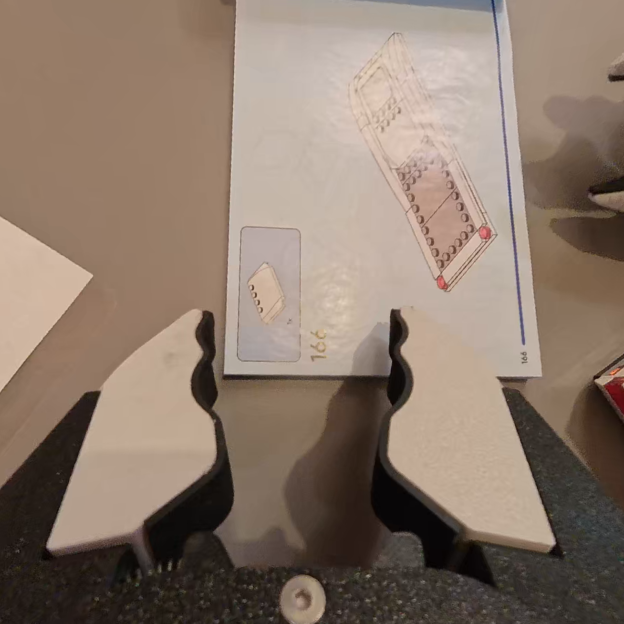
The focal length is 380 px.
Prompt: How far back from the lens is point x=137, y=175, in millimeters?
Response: Approximately 160mm.

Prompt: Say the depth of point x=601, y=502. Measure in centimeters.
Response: Around 6.4cm.

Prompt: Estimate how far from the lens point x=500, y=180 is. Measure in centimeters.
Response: Looks like 17.6cm.

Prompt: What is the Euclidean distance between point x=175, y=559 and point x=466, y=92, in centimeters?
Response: Best guess: 20.8cm.

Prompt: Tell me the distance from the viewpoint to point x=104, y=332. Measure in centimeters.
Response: Maybe 14.4cm.

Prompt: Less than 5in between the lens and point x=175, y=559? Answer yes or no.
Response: yes

